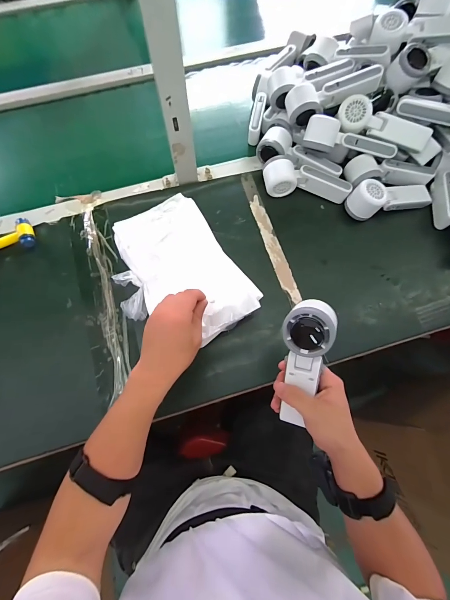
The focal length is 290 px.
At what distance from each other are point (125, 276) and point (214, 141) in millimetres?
388

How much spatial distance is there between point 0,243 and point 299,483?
725mm

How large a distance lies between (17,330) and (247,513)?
1.580ft

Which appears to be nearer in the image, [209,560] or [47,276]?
[209,560]

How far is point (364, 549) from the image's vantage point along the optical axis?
14.56 inches

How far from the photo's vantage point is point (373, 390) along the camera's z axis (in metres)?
1.109

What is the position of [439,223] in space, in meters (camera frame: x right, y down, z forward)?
(0.413, -0.146, 0.562)

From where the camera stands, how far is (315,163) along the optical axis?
1.838ft

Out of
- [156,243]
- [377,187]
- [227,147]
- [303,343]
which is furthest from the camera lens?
[227,147]

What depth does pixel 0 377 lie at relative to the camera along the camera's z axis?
1.561 feet

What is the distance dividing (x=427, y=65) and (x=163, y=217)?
0.556m

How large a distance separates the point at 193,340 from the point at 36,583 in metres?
0.276

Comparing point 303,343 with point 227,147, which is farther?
point 227,147

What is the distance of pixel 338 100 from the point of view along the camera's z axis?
1.779 ft

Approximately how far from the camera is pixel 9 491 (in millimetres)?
1127

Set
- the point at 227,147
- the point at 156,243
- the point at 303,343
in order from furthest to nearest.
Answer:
the point at 227,147
the point at 156,243
the point at 303,343

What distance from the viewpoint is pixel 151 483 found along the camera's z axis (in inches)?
23.45

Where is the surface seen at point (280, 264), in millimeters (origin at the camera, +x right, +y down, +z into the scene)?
(103, -66, 538)

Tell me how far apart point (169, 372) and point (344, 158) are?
0.549 meters

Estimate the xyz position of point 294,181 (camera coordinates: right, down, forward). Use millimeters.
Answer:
(132, -223, 549)

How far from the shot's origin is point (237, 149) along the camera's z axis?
0.649 meters

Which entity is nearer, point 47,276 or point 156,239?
point 156,239

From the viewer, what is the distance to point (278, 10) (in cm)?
135.5
